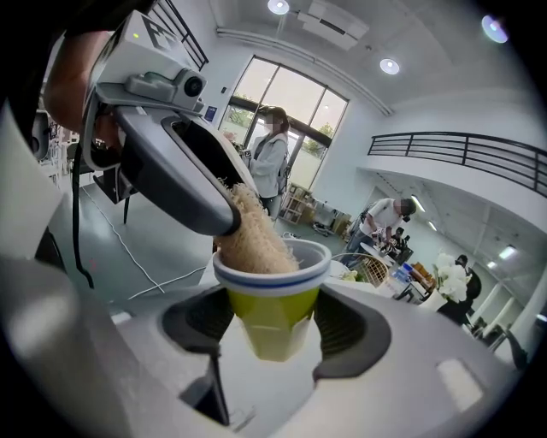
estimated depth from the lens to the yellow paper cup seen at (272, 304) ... 0.05 meters
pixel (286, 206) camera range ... 3.11 meters
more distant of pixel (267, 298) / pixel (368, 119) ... Pixel (368, 119)
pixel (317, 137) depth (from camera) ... 3.63 meters
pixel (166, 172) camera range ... 0.04 meters
